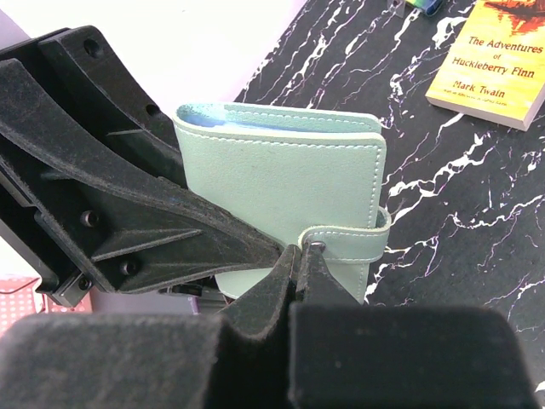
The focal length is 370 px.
TCP lateral offset to the orange booklet:
7.9 inches to the right
Euclidean distance to the sage-green card holder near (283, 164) from fingertips:
1.5 inches
fingertip approach distance the orange booklet:
10.3 inches
